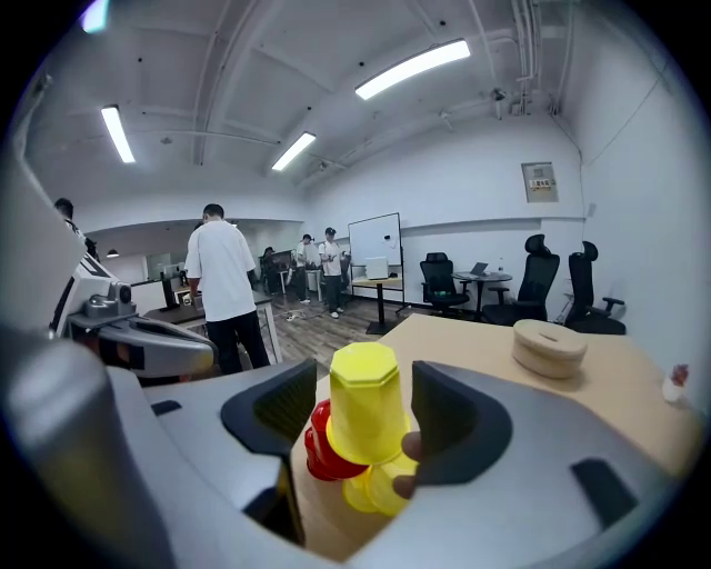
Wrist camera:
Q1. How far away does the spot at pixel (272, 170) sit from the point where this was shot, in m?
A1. 3.422 meters

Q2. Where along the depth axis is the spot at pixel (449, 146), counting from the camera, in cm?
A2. 201.9 centimeters

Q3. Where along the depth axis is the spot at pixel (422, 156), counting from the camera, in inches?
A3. 92.0 inches

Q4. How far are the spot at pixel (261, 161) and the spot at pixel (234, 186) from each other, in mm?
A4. 840 millimeters

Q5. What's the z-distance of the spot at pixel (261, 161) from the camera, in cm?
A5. 307.9 centimeters

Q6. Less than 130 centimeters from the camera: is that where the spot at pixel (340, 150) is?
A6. No

